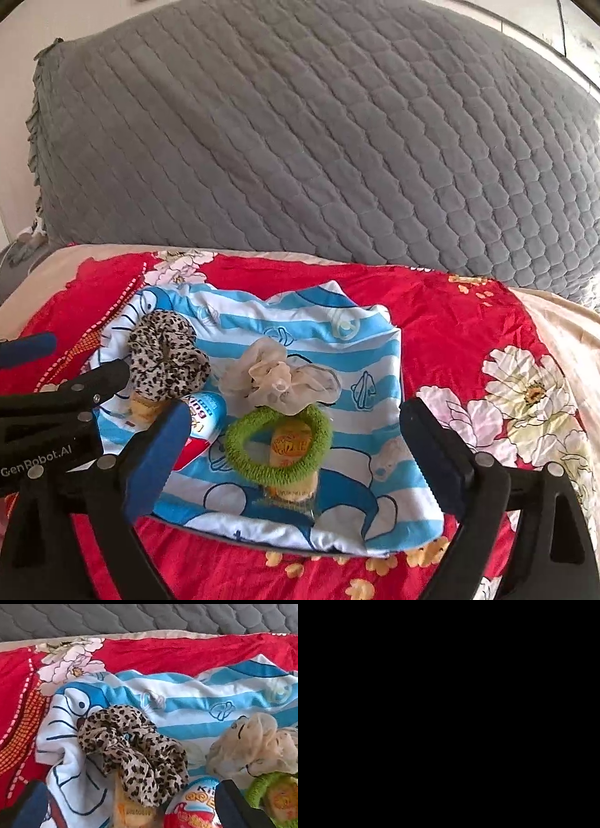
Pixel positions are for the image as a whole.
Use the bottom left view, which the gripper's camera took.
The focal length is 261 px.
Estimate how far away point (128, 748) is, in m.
0.224
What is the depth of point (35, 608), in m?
0.435
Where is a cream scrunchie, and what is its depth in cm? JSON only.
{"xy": [260, 749], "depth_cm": 20.9}
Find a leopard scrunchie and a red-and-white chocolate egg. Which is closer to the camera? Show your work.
Leopard scrunchie: at (133, 758), depth ≈ 20.9 cm
Red-and-white chocolate egg: at (195, 817), depth ≈ 18.9 cm
Depths: 18.9 < 20.9
Closer to the camera: red-and-white chocolate egg
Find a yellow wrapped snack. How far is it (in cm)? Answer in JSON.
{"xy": [127, 812], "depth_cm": 21.0}
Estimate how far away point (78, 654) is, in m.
0.383
